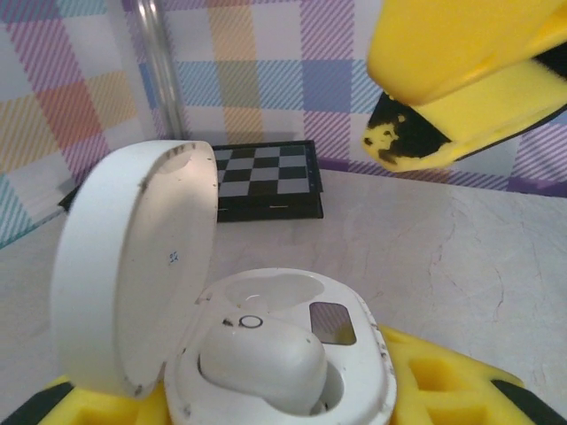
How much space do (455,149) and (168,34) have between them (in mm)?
706

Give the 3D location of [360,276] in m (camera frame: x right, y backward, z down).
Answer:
(0.087, -0.369, 0.067)

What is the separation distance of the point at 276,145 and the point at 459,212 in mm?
298

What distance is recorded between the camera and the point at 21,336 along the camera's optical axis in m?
0.333

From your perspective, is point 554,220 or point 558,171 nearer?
point 554,220

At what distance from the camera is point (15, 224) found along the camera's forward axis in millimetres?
497

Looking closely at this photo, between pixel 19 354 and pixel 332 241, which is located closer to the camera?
pixel 19 354

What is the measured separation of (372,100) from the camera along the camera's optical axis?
1.914 ft

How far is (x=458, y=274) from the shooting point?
361mm

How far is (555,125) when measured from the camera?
49.6 centimetres

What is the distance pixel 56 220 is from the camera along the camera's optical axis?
514 millimetres

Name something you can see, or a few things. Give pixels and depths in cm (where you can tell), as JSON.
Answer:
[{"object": "white charging case", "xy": [354, 354], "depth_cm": 6.0}, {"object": "lid", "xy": [132, 266]}]

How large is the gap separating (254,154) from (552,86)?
489 millimetres

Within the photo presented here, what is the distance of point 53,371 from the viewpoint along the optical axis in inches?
11.67

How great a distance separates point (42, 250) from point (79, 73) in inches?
11.55

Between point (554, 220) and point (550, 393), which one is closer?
point (550, 393)

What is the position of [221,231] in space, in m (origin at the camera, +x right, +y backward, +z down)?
(-0.075, -0.458, 0.023)

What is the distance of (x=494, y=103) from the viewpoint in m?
0.091
